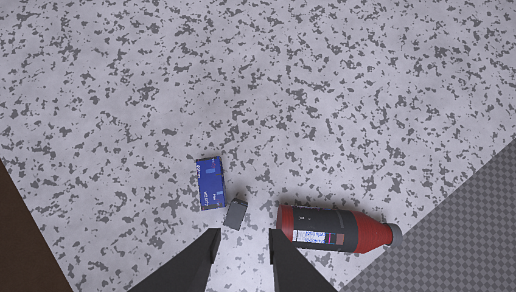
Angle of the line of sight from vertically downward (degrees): 10°
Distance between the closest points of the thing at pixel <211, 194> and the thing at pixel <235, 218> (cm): 0.6 cm
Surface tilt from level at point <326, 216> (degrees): 44°
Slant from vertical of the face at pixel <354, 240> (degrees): 76°
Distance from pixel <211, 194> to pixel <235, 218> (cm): 5.3 cm
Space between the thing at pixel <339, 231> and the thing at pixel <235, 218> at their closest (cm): 4.6 cm
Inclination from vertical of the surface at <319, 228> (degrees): 80°
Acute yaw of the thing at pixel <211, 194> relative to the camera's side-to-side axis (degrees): 81°
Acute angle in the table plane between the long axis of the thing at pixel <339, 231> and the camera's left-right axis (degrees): 5°
